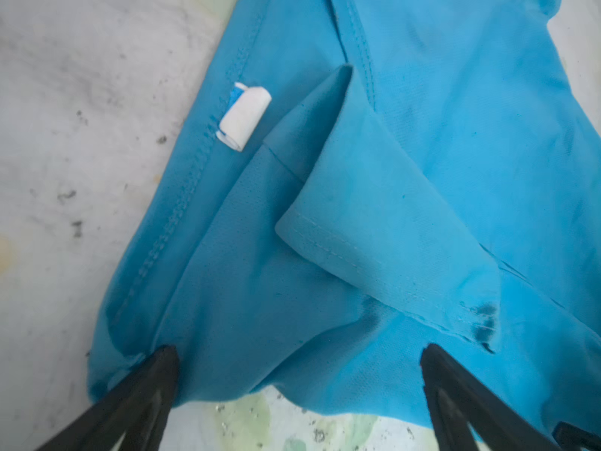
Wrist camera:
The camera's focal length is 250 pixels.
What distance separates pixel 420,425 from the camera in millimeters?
~155 mm
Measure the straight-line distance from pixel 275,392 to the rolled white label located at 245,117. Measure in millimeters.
~117 mm
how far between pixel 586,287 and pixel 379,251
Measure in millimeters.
~269 mm
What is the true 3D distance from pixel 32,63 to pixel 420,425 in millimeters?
~240 mm
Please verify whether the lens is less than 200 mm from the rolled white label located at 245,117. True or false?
true
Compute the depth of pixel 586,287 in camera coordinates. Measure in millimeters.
~248 mm
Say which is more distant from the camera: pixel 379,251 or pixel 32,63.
pixel 379,251
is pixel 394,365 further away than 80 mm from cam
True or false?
true
